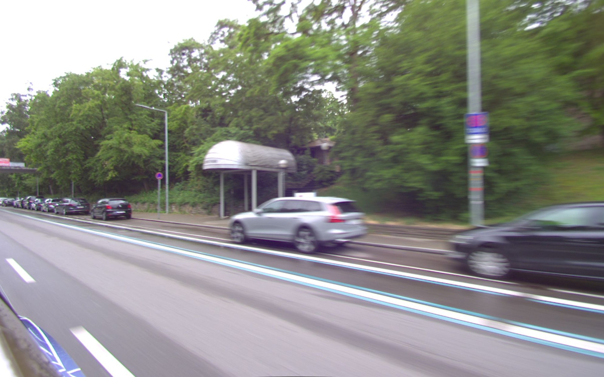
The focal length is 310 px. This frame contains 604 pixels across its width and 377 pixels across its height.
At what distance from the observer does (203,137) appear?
1108 inches

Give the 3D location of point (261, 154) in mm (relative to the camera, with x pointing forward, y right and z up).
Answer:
(18132, -2053, 1844)

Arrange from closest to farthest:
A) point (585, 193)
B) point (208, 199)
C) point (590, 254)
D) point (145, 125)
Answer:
point (590, 254) → point (585, 193) → point (208, 199) → point (145, 125)

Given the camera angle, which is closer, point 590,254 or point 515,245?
point 590,254

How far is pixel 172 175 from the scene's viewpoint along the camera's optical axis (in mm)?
31481

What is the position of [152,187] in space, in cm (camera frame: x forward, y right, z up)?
(3731, -1726, 3)

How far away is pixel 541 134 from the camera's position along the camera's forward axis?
9.92 meters

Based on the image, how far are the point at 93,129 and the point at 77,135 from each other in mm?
4483

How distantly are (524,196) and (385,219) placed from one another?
5455 millimetres

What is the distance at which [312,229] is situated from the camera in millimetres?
8233

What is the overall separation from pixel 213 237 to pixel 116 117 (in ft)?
98.8

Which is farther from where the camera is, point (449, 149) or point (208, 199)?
point (208, 199)

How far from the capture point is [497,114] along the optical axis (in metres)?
9.23

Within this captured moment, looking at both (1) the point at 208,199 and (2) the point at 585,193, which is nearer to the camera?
(2) the point at 585,193

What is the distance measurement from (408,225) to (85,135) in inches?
1376

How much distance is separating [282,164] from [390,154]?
792cm

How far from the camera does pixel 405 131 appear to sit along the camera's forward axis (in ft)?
41.3

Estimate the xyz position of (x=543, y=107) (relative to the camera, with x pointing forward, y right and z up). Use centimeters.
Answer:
(959, 753, 238)

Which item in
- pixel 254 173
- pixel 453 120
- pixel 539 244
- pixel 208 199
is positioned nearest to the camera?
pixel 539 244

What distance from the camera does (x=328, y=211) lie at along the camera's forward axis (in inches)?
320

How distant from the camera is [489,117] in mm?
9376

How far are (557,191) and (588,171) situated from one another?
2.51 metres

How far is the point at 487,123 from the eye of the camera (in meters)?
9.13
